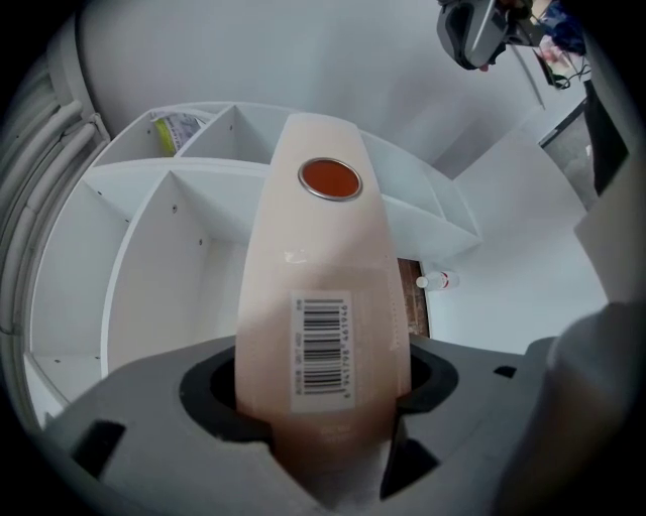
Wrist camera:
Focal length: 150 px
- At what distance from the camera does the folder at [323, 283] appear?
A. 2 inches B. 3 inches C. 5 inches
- B.
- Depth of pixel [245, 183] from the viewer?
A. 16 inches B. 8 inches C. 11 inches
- B.
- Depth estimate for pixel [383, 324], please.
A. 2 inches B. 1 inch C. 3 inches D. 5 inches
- C.
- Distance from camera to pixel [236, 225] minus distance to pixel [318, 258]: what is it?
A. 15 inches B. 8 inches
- B.
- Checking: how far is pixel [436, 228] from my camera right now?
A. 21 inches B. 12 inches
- B.
